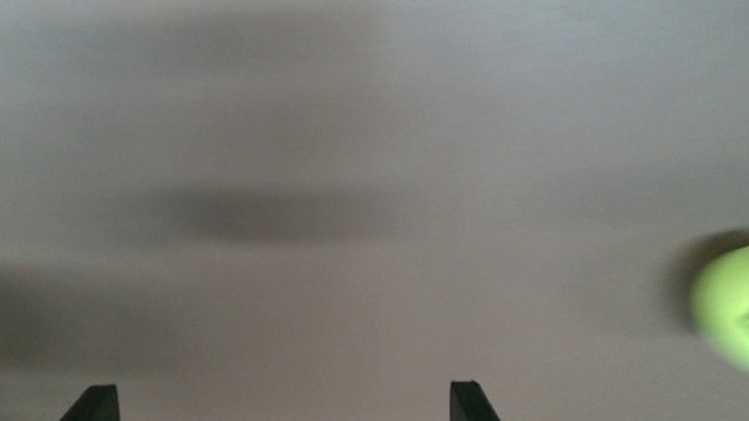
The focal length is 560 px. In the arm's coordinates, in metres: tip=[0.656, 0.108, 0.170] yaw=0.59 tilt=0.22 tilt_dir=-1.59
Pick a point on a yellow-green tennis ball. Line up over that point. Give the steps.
Yellow-green tennis ball: pixel (739, 288)
Spot straight below the gripper: (337, 206)
Gap right in the image ≈ 0.205 m
Gap up in the image ≈ -0.024 m
Image right, in the arm's axes = (cos(yaw), sin(yaw)) = (cos(0.59), sin(0.59)) = (0.831, 0.556)
Image up, in the arm's axes = (-sin(yaw), cos(yaw)) = (-0.556, 0.831)
Move = gap right * image right + gap up * image up = 0.205 * (0.831, 0.556) + (-0.024) * (-0.556, 0.831) = (0.184, 0.094) m
New position = tip + move = (0.656, 0.108) + (0.184, 0.094) = (0.840, 0.202) m
Distance to move = sqrt(0.184^2 + 0.094^2) = 0.207 m
Lined up before moving (within 0.02 m)? 0.207 >= 0.02, so no
